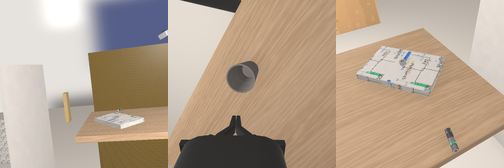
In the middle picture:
1. if the hand moves 5 in straight ahead, does it still fall short of the cup
Yep
2. Is the gripper lined up with the cup to within 0.83 in?
Nope
